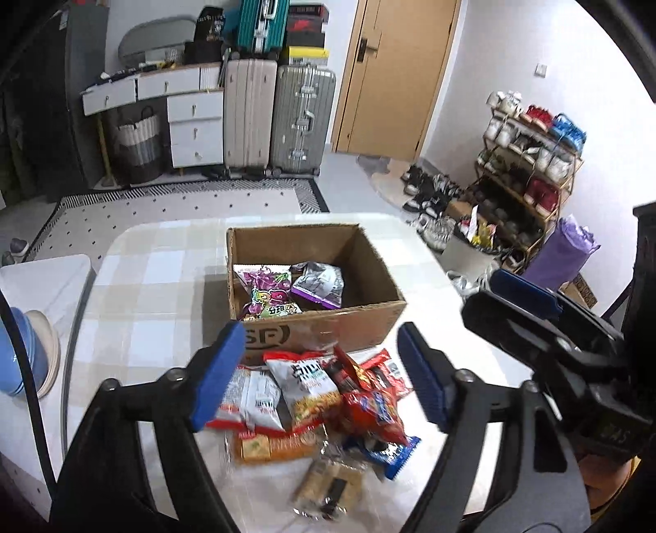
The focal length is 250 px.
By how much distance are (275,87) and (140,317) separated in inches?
64.93

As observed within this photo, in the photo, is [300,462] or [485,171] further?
[485,171]

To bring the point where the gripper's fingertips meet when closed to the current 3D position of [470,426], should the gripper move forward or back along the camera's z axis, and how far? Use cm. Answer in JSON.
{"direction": "back", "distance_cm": 7.8}

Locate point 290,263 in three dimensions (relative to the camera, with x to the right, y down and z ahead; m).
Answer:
(-0.052, 0.002, 0.423)

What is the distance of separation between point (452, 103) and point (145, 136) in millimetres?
3001

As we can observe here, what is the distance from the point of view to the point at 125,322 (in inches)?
11.86

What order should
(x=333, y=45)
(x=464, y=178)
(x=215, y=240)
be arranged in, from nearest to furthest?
(x=215, y=240) < (x=333, y=45) < (x=464, y=178)

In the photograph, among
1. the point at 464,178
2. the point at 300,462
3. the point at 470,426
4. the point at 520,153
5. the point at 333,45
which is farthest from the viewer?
the point at 464,178

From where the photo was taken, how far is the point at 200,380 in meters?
0.074

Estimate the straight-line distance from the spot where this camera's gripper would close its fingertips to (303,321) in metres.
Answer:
0.130

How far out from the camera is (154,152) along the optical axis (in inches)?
55.89

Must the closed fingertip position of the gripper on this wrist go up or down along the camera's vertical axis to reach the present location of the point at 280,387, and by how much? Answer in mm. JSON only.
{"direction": "down", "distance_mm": 108}

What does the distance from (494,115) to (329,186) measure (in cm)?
153.9

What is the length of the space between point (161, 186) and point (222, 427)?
1.840 metres

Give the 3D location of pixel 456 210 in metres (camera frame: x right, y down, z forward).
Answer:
(0.975, -0.373, 1.619)

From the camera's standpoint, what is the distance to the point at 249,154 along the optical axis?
169.3cm

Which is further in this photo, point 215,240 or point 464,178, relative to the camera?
point 464,178

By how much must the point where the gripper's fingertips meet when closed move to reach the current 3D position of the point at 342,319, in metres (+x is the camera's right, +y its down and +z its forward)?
(0.023, 0.028, 0.142)

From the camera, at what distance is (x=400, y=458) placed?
22.4 cm

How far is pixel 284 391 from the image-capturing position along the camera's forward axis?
0.256 meters

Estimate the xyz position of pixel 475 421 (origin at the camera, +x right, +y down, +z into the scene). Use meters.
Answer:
(0.047, 0.048, 0.054)

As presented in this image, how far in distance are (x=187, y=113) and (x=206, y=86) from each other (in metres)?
0.232

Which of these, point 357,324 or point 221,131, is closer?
point 357,324

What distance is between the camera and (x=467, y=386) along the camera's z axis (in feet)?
0.228

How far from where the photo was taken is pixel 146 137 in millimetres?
1288

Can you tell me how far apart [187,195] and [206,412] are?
1.719 metres

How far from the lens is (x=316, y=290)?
368mm
